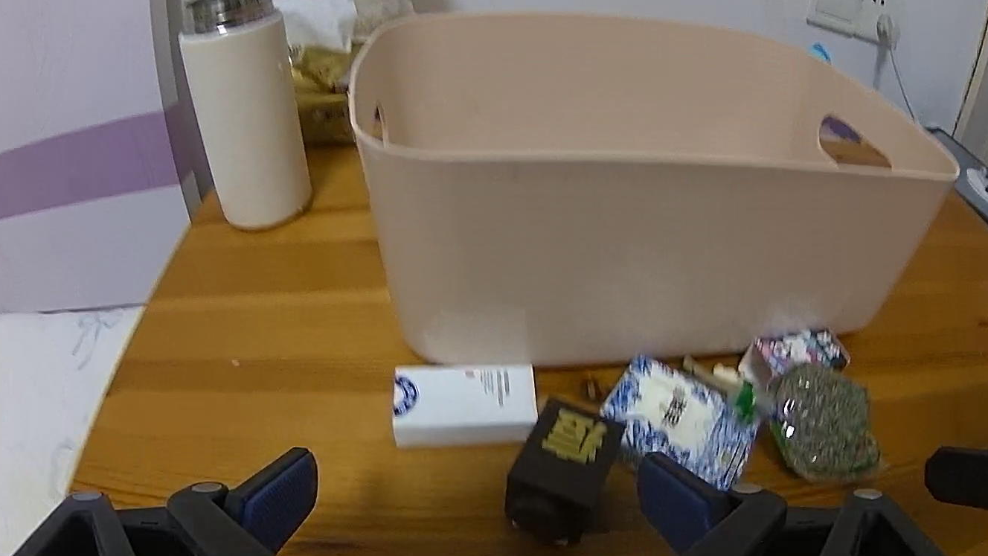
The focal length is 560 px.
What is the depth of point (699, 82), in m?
0.343
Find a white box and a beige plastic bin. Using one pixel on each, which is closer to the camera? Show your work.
White box: pixel (439, 404), depth ≈ 22.6 cm
Beige plastic bin: pixel (588, 189), depth ≈ 17.3 cm
Compare the depths: 17.3 < 22.6
Closer to the camera: beige plastic bin
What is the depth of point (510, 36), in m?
0.315
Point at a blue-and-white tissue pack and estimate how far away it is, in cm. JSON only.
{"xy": [674, 414], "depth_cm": 21.2}
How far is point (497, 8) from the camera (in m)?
0.561
